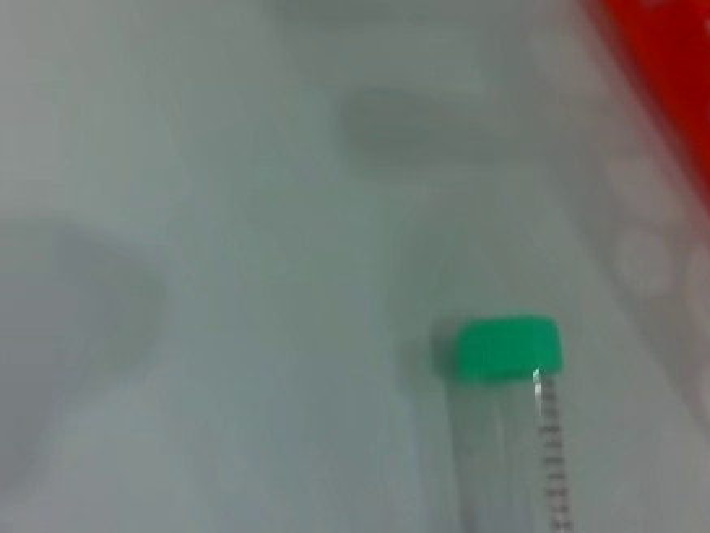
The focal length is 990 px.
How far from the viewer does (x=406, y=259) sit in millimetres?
198

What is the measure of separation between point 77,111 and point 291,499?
0.080 metres

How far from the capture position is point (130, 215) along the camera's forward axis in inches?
7.05

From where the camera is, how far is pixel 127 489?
0.541ft

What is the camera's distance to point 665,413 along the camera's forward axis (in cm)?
21.1

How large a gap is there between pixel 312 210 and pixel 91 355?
0.168 ft

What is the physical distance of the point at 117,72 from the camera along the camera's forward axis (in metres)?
0.186

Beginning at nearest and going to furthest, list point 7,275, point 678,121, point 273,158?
point 7,275
point 273,158
point 678,121

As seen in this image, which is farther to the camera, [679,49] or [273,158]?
[679,49]

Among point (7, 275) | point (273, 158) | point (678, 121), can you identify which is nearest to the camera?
point (7, 275)

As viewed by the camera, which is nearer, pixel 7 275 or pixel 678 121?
pixel 7 275

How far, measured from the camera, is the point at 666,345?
217mm

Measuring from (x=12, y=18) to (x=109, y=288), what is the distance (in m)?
0.053

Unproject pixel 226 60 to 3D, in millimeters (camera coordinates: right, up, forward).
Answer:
(-25, 40, 196)

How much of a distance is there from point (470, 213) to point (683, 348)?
0.187 ft

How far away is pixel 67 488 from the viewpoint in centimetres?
16.1

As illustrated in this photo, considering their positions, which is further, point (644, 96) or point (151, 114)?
point (644, 96)

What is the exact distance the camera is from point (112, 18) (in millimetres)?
189

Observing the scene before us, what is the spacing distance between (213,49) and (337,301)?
5.5 cm

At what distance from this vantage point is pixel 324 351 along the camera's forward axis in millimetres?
186

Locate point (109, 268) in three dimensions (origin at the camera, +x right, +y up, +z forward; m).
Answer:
(-0.043, 0.000, 0.175)

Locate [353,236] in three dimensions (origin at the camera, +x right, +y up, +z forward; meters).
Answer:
(0.000, 0.006, 0.195)
